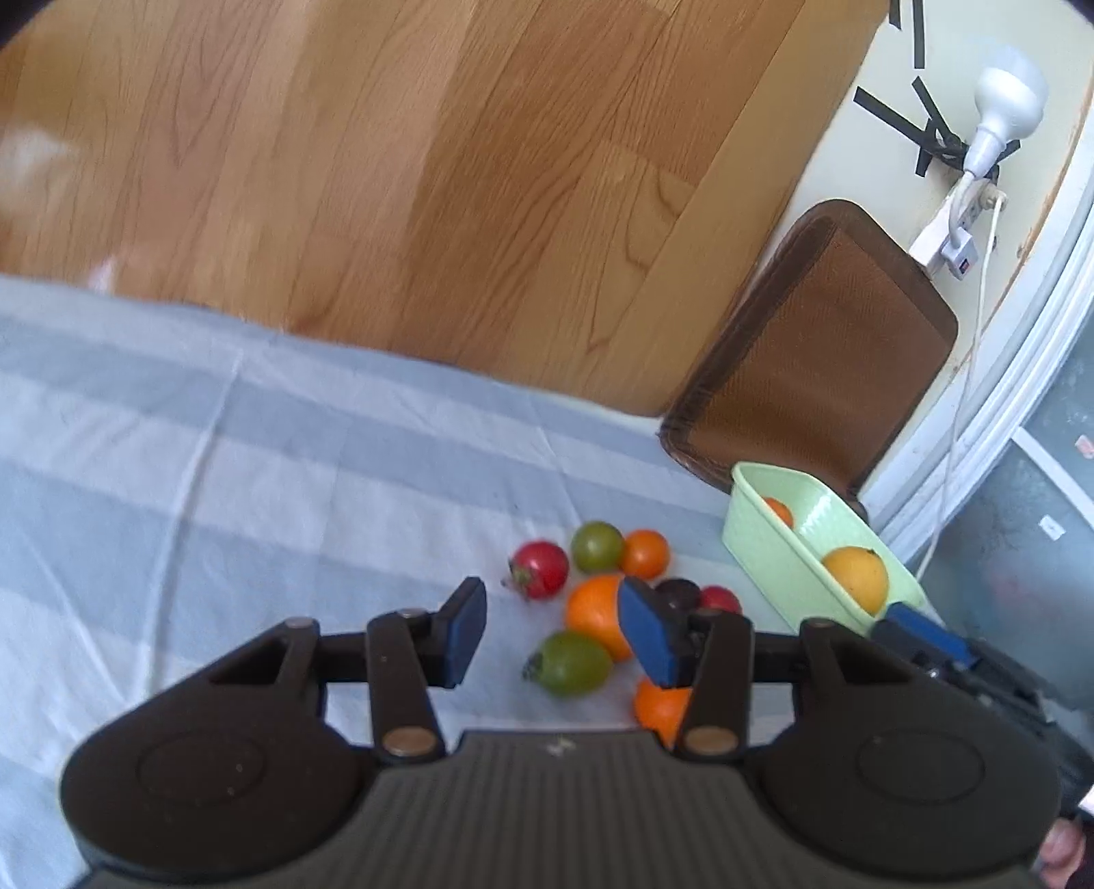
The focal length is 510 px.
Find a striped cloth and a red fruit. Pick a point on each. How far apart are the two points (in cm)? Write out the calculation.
Striped cloth: pixel (203, 479), depth ≈ 19.1 cm
Red fruit: pixel (537, 566), depth ≈ 22.7 cm
Difference in the image plane ≈ 15.8 cm
Depth difference = 22.7 - 19.1 = 3.6 cm
Straight-line distance = √(difference in the image plane² + depth difference²) = √(15.8² + 3.6²) = 16.2 cm
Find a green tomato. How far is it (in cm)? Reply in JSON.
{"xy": [567, 662], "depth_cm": 18.9}
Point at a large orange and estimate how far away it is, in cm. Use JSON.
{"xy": [590, 609], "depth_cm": 21.5}
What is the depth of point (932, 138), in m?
0.344
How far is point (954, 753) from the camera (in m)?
0.045
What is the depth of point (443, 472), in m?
0.287
